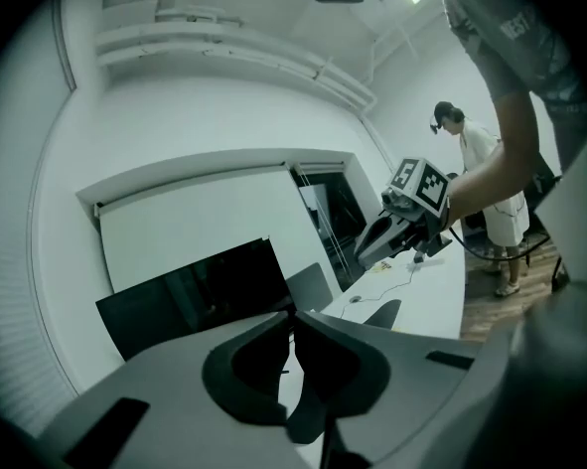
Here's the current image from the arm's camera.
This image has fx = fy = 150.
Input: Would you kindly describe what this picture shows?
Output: A wide-angle view from a gripper shows a white room with a dark screen, a white table, a person's arm beside a device with black-and-white square markers, and another person in a cap standing in the background.
Input: Guess how far the spot at pixel x=368, y=153 is from the lens. Measure in m.
Output: 1.68
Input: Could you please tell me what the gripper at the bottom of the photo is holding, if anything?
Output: It doesn't appear to be holding anything.
Input: Between the spot at pixel x=364, y=206 and the point seen at x=354, y=298, which is at greater depth?
Output: spot at pixel x=364, y=206
Input: For the log: distance between the point seen at x=354, y=298 and the spot at pixel x=360, y=319? Measure in m.
Output: 0.19
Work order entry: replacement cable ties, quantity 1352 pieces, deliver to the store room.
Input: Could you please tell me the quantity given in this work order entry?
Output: 1352 pieces
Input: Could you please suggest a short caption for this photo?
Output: Gripper's view of a white room
